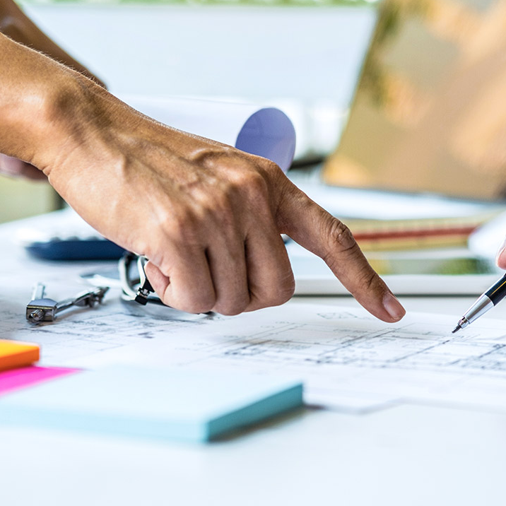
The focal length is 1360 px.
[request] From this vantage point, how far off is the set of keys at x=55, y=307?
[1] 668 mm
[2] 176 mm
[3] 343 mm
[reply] 1
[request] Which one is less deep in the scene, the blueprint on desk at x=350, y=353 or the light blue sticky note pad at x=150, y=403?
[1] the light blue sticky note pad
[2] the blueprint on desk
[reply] 1
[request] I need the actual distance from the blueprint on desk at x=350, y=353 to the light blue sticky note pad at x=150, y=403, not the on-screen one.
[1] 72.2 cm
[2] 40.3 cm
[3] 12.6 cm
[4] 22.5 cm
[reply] 3
